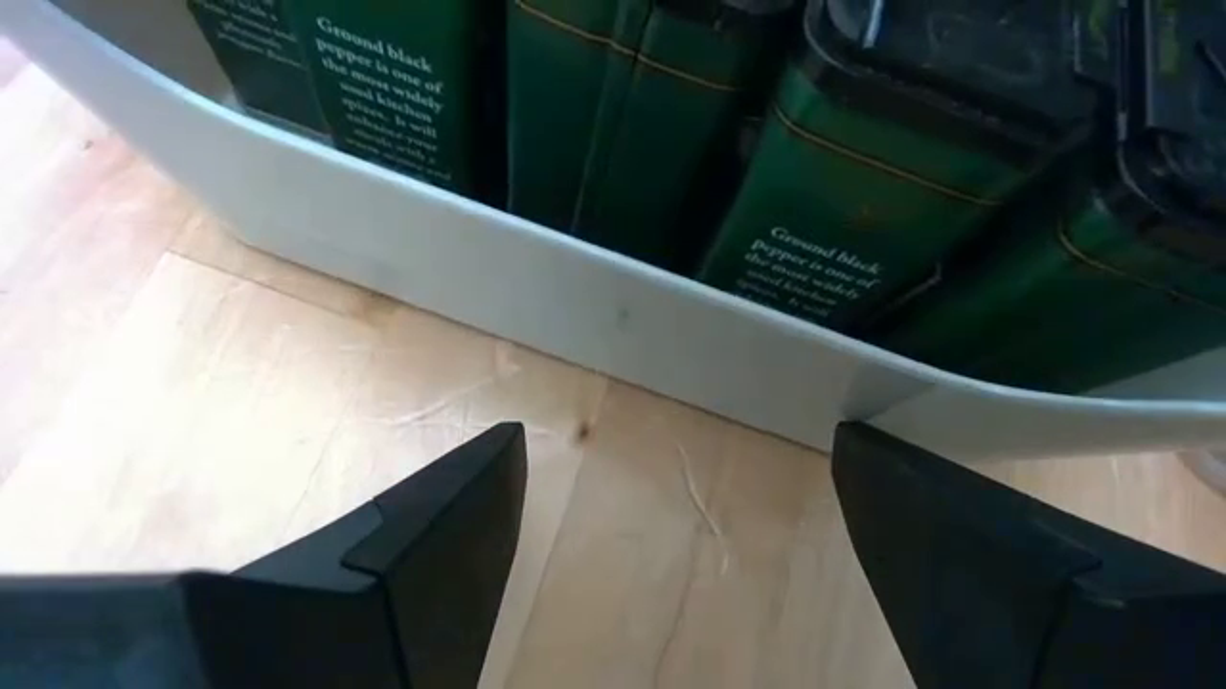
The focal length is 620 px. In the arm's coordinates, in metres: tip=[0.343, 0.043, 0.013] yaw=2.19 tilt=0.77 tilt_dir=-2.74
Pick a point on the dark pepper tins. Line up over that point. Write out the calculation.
Dark pepper tins: pixel (901, 211)
Where the gripper would land: (651, 477)
Gap right in the image ~ 0.015 m
Gap up in the image ~ 0.020 m
Image right, in the arm's axes = (cos(yaw), sin(yaw)) = (cos(2.19), sin(2.19)) = (-0.580, 0.814)
Image up, in the arm's axes = (-sin(yaw), cos(yaw)) = (-0.814, -0.580)
Move = gap right * image right + gap up * image up = 0.015 * (-0.580, 0.814) + 0.020 * (-0.814, -0.580) = (-0.025, 0.001) m
Goal = tip + move = (0.343, 0.043) + (-0.025, 0.001) = (0.318, 0.044) m
Length of the move = sqrt((-0.025)**2 + 0.001**2) = 0.025 m
Lined up to begin with (within 0.02 m)? 0.025 >= 0.02, so no
